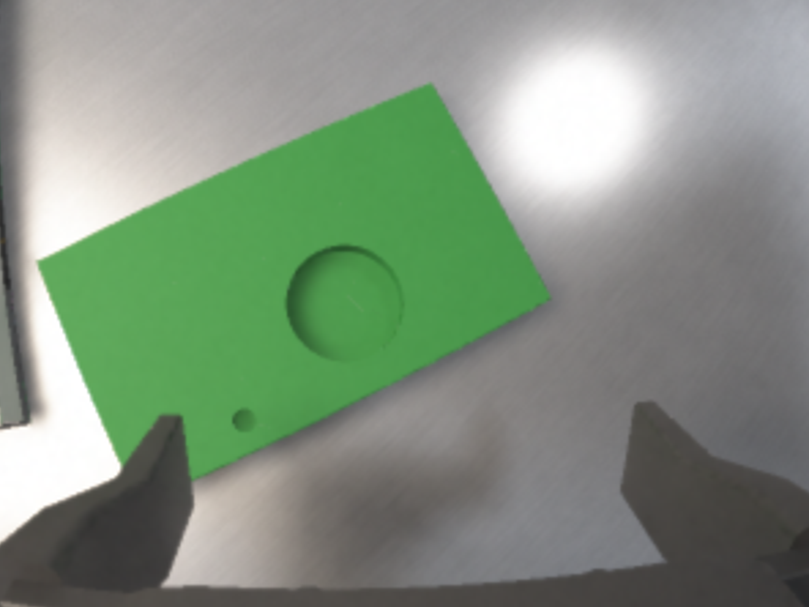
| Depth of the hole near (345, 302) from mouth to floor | 0.7 centimetres |
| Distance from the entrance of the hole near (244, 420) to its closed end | 0.3 centimetres |
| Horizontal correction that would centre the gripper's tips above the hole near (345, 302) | 4.1 centimetres |
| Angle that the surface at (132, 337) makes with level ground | 0° |
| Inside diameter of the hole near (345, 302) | 3.1 centimetres |
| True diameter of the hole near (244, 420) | 0.6 centimetres |
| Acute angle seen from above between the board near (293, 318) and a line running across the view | 28° |
